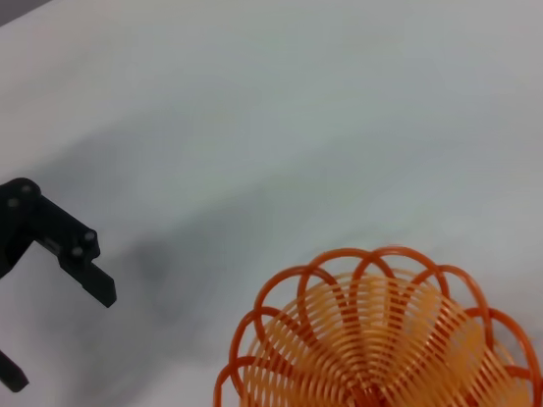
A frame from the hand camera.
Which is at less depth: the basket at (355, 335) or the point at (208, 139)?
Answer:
The basket at (355, 335) is closer to the camera.
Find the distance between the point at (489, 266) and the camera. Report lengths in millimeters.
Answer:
297 mm.
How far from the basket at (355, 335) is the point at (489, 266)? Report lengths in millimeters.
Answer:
Looks like 77 mm.
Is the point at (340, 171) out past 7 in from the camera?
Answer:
yes
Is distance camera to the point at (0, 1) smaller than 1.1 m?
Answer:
yes
